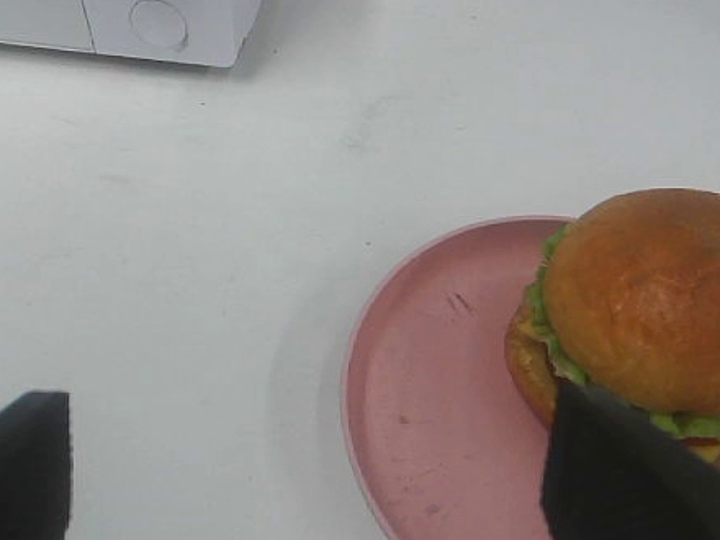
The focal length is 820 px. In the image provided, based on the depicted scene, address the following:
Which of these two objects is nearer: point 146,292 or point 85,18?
point 146,292

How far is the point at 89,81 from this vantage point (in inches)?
20.46

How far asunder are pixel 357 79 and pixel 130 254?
0.196 metres

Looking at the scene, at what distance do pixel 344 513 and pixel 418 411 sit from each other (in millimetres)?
57

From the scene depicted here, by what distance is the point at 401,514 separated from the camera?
0.351 meters

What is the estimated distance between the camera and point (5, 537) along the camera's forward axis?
0.094 metres

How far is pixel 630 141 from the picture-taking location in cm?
51.1

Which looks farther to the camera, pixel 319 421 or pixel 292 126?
pixel 292 126

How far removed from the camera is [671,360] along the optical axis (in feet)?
0.985

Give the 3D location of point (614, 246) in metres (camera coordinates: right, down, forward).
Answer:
(0.095, -0.009, 0.315)

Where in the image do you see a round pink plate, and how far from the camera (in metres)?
(423, 432), 0.375 metres

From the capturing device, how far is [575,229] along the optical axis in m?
0.339

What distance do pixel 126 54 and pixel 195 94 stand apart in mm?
49

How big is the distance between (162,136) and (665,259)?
12.11 inches

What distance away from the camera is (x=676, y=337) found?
0.299 m

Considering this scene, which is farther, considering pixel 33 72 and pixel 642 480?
pixel 33 72

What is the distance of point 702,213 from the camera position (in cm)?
31.4

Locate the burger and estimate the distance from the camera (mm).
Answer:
(679, 308), 299 mm

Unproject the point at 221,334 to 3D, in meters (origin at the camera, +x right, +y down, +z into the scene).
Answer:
(-0.069, 0.032, 0.407)
